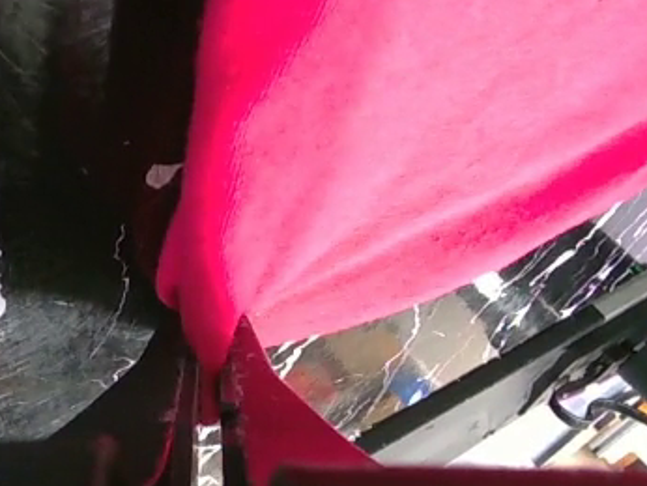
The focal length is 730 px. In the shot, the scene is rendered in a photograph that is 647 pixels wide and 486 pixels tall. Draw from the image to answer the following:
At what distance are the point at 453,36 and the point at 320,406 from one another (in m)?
0.07

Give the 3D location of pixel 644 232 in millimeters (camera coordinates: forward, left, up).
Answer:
(350, -143, 5)

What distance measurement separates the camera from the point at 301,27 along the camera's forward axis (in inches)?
3.99

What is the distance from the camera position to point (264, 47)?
0.10m

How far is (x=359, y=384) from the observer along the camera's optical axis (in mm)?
260

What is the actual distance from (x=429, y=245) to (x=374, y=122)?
0.06m

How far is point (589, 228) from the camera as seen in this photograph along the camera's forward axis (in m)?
0.29

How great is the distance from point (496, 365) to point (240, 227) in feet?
1.02

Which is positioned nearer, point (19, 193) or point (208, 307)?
point (19, 193)

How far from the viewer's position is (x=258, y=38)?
98 mm

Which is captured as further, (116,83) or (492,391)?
(492,391)

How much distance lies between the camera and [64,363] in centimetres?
13.5

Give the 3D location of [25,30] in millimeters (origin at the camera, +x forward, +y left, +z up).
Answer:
(79, 34, 24)

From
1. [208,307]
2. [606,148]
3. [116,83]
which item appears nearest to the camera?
[116,83]

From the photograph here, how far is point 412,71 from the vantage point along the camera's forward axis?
12.4 centimetres

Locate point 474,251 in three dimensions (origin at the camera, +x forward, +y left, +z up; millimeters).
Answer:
(200, -39, -2)

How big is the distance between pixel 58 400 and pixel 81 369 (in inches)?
0.40

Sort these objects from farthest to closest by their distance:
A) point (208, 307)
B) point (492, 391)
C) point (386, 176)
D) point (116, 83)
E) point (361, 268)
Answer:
1. point (492, 391)
2. point (361, 268)
3. point (386, 176)
4. point (208, 307)
5. point (116, 83)

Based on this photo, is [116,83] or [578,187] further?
[578,187]

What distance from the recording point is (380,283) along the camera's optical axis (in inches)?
7.18

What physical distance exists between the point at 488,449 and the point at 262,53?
19.90 inches

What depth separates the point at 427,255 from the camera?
18.5 centimetres

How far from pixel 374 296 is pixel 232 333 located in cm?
6.6
